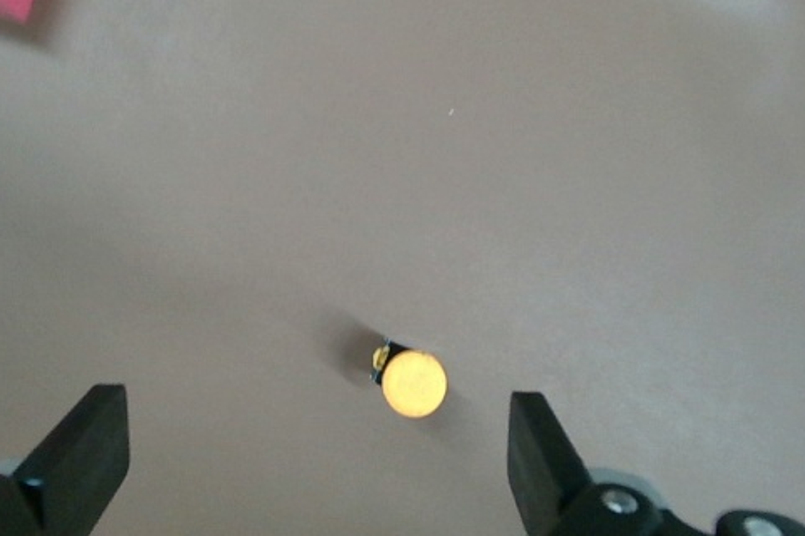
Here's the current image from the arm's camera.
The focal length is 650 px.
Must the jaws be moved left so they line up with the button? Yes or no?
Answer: No
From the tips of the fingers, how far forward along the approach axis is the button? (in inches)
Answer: 8.5 in
